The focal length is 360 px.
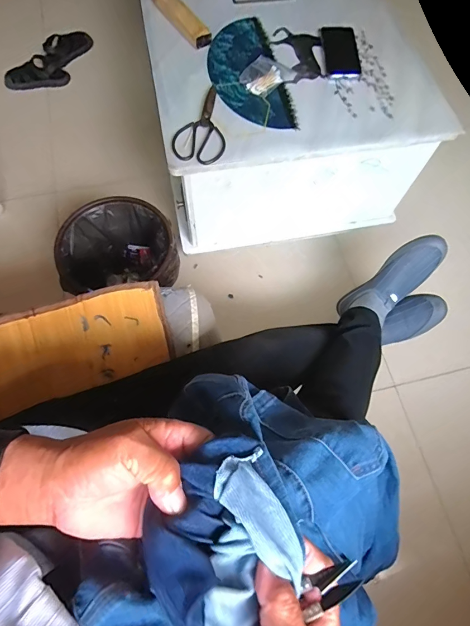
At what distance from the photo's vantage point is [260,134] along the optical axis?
2.329 ft

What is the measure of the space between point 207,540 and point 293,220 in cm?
79.7

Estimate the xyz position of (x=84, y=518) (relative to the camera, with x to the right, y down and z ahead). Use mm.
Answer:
(-112, 153, 267)

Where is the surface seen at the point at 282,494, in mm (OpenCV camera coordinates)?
(37, 140, 278)

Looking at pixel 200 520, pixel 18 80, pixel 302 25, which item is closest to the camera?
pixel 200 520

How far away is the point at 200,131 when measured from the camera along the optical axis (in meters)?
0.697

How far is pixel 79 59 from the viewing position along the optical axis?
1.352 meters

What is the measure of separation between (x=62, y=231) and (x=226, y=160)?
372mm

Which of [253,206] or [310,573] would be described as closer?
[310,573]

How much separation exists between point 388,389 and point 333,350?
1.109 ft

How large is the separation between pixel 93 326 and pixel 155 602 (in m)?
0.375

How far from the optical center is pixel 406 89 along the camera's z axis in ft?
2.540

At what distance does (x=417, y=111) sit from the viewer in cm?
75.0

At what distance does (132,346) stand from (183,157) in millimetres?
369

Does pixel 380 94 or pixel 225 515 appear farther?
pixel 380 94

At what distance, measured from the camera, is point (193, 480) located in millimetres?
270

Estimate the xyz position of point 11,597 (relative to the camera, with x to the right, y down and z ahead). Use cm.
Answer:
(-14.8, 18.8, 23.7)

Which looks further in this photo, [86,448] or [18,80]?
[18,80]

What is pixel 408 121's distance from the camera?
0.737 metres

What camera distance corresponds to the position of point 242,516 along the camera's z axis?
0.253m

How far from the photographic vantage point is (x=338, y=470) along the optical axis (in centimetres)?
33.5

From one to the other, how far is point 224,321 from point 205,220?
294 millimetres

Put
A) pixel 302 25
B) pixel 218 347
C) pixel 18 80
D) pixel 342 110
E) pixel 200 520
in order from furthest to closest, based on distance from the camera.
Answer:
1. pixel 18 80
2. pixel 302 25
3. pixel 342 110
4. pixel 218 347
5. pixel 200 520
